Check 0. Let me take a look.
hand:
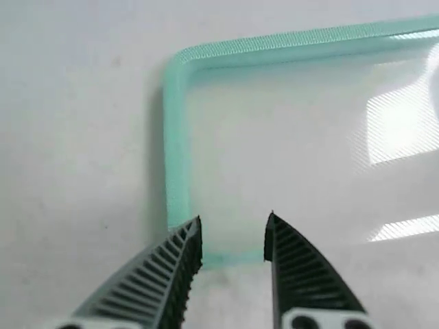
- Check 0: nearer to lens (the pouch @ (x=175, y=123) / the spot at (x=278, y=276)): the spot at (x=278, y=276)
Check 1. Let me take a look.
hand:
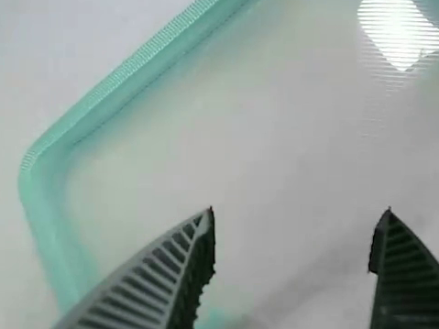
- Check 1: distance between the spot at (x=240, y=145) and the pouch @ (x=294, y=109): 3.1 centimeters
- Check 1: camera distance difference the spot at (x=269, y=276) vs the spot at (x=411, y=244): 7.2 centimeters
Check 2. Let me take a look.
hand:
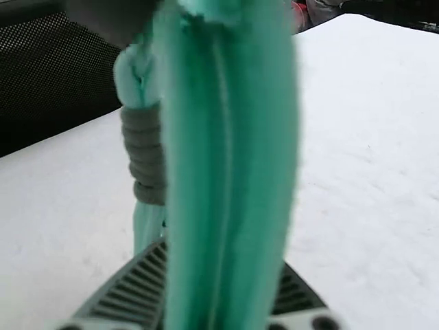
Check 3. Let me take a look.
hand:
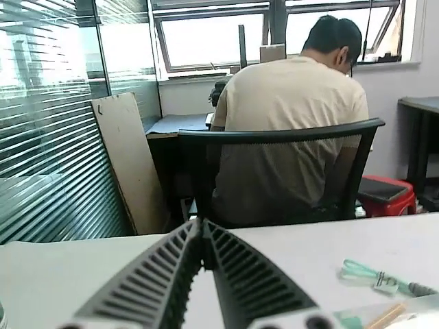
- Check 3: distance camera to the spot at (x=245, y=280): 9.5 centimeters
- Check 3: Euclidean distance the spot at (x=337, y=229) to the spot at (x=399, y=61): 226.5 centimeters
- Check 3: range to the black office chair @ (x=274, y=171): 81.7 centimeters
